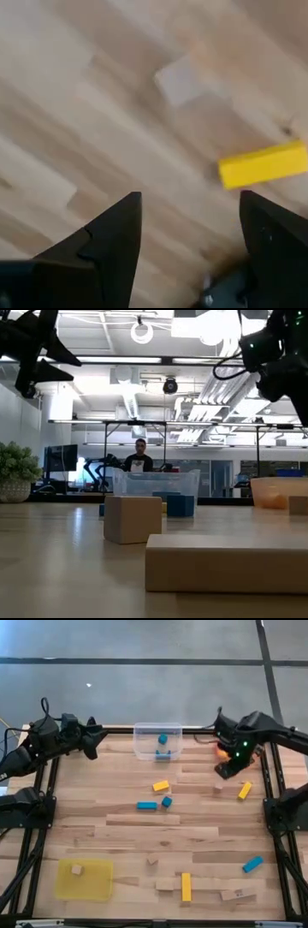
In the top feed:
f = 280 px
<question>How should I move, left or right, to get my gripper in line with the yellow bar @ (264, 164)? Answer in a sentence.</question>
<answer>That's right.</answer>
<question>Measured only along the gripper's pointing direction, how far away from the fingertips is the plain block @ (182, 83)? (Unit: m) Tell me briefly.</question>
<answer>0.14 m along the approach axis.</answer>
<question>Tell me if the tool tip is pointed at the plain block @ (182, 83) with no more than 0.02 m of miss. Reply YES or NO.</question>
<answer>NO.</answer>
